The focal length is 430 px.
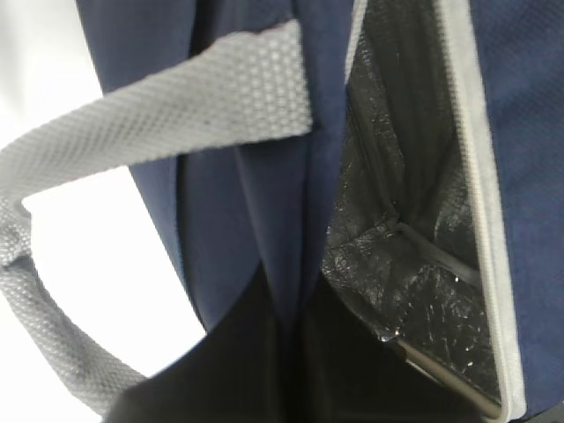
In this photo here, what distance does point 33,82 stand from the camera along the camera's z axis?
25.5 cm

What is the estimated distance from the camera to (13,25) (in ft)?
0.81

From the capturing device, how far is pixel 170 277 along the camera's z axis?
0.31 metres

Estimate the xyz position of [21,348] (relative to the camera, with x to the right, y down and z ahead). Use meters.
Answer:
(-0.173, 0.101, 0.291)

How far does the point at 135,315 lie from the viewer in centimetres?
30.9

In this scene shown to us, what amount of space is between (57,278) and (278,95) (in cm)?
26.3

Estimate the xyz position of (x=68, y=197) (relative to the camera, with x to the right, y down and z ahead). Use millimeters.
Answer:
(-135, 0, 277)

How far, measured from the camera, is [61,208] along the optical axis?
0.28 m

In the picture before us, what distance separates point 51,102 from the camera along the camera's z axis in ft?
0.85

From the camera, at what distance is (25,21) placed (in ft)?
0.81

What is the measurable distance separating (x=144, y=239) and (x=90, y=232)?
3.4 cm

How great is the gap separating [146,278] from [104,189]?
68 millimetres

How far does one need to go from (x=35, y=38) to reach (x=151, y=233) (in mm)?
135

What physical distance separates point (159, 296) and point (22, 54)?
17.5 cm

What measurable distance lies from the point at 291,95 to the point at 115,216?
23.7 cm

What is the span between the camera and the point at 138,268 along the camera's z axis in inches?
11.84

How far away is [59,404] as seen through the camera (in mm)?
309

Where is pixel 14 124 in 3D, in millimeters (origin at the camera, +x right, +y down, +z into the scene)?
(-158, -43, 258)
